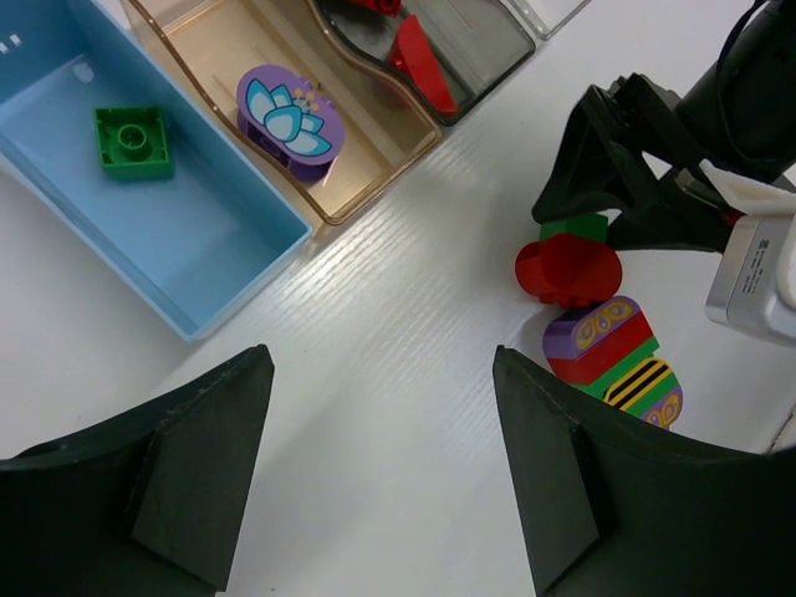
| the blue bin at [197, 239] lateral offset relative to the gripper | 4.2in to the left |
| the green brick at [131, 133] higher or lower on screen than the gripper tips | higher |
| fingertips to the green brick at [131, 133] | 7.8in |
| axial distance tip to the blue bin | 4.7in |
